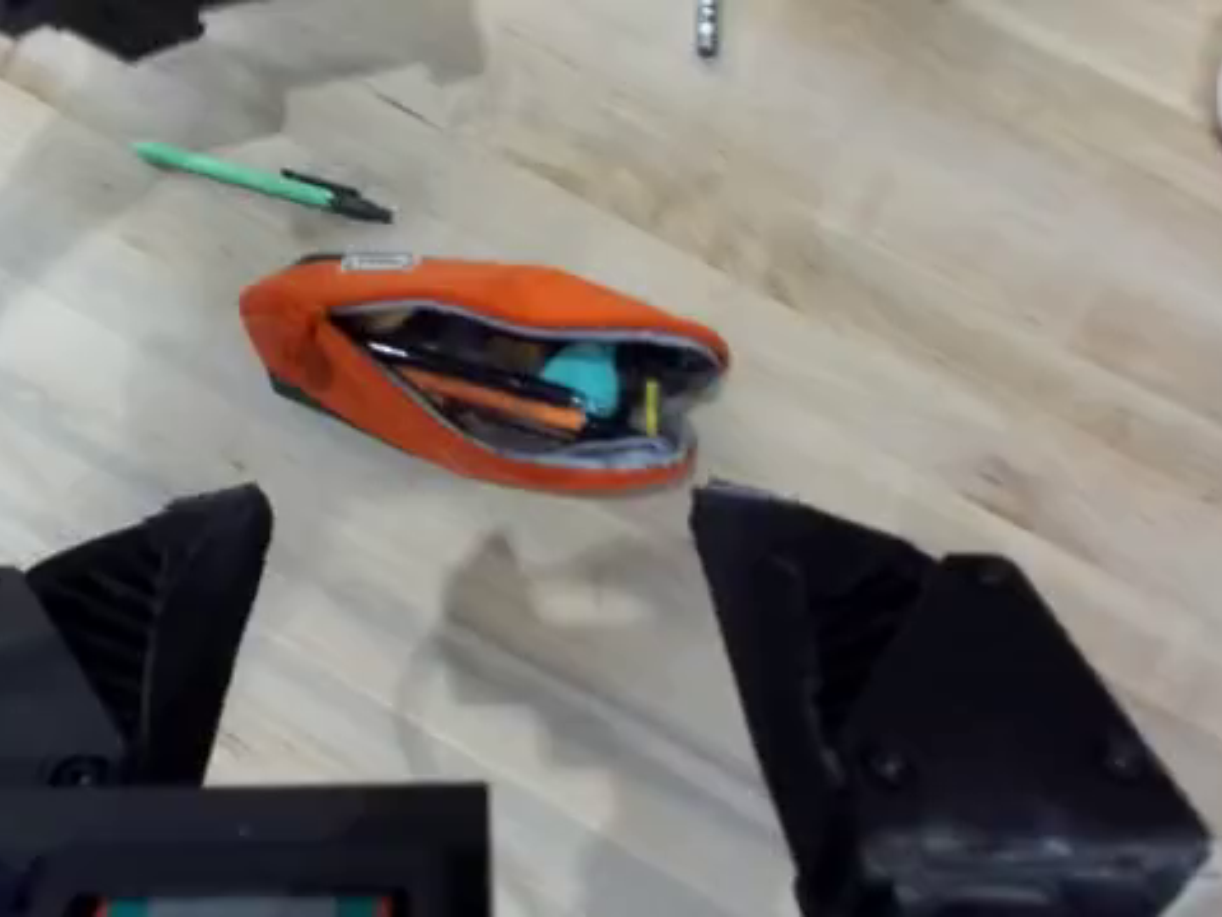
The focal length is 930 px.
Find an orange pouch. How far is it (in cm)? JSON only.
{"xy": [408, 342], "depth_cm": 45.9}
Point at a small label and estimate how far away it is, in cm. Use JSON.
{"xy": [365, 263], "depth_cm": 42.3}
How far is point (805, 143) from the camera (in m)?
0.49
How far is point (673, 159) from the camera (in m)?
0.49
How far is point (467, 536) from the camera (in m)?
0.48
